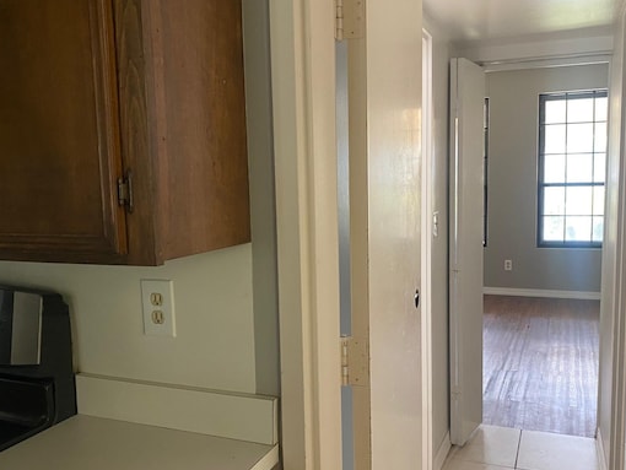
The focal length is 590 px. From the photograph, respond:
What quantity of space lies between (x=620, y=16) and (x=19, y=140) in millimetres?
2451

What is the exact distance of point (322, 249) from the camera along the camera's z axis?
3.84 feet

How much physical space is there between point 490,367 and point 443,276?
1.77 metres

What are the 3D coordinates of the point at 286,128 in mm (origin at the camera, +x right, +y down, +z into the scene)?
(-48, -196, 1097)

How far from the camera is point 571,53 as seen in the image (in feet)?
10.5

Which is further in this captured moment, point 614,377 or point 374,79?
point 614,377

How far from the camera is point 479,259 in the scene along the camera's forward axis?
3.32m

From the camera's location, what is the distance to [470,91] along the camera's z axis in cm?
303

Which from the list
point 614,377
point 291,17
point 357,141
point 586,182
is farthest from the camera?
point 586,182

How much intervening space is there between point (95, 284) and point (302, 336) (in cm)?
48

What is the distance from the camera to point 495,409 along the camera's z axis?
11.8 ft

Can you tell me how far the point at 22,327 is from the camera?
123 cm

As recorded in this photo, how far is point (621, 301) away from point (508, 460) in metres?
1.17

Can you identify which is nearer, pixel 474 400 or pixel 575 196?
pixel 474 400

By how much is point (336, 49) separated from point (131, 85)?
641mm

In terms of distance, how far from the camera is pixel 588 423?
3.28m

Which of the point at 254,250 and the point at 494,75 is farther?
the point at 494,75

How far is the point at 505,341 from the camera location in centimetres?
504

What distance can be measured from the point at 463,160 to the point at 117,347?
2.15 meters

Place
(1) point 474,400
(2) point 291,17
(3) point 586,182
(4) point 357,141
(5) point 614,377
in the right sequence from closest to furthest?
(2) point 291,17 → (4) point 357,141 → (5) point 614,377 → (1) point 474,400 → (3) point 586,182

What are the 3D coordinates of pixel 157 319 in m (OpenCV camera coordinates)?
(-0.32, 0.18, 1.23)

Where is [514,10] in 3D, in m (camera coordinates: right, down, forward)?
(0.89, -0.99, 2.64)

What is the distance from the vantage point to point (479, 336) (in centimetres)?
330
